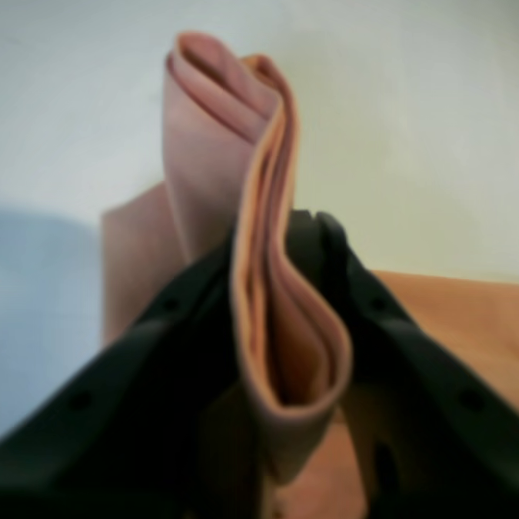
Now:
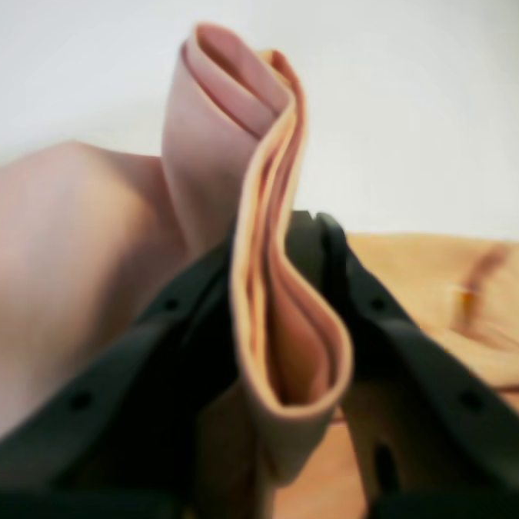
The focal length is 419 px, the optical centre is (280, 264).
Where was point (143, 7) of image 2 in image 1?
[385, 105]
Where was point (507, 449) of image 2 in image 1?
on the gripper
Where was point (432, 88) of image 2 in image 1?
out of view
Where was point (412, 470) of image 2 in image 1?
on the gripper
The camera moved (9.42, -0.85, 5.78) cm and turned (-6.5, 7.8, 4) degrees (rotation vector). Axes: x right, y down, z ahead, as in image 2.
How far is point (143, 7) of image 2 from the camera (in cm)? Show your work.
Same point in image 1: (385, 105)
Lens distortion: small
Corrected for the turn = (385, 105) rotated by (6.5, -7.8, -4) degrees = (317, 47)
Shift in x = 317 − 143 = 174 px
Pixels from centre = 317 − 280 = 37 px
Depth = (focal length × move right − pixels from centre × move ahead) ÷ shift = (419 × 9.42 − 37 × 5.78) ÷ 174 = (3946.98 − 213.86) ÷ 174 = 3733.12 ÷ 174 = 21.5 cm
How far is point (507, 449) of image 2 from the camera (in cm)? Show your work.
Same point in image 1: it moves with the camera, so can't triangulate
Estimated depth ≈ 5.4 cm
